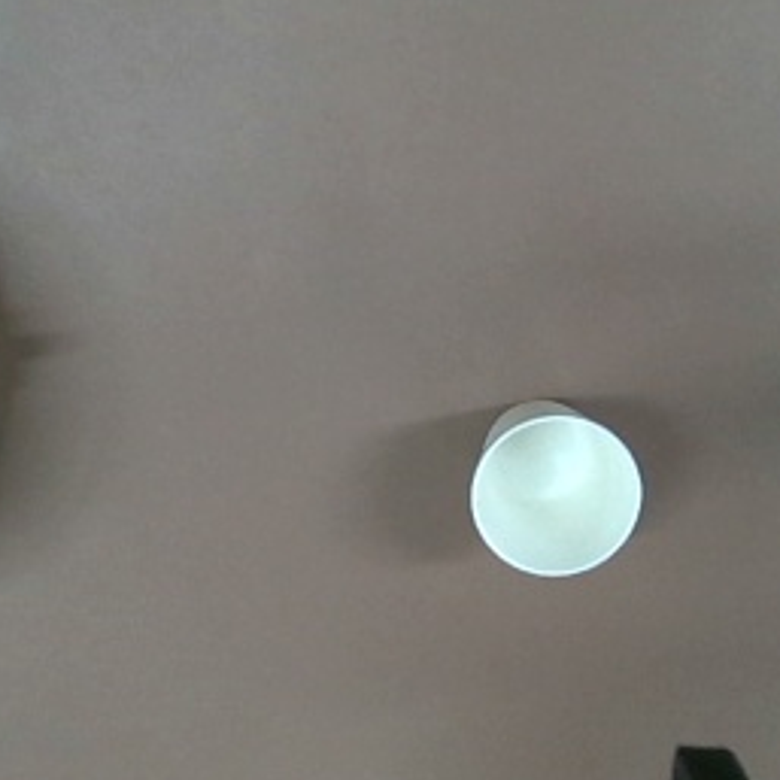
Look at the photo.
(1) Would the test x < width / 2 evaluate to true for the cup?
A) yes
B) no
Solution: B) no
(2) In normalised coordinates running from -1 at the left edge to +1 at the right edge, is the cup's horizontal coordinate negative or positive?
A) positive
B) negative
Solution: A) positive
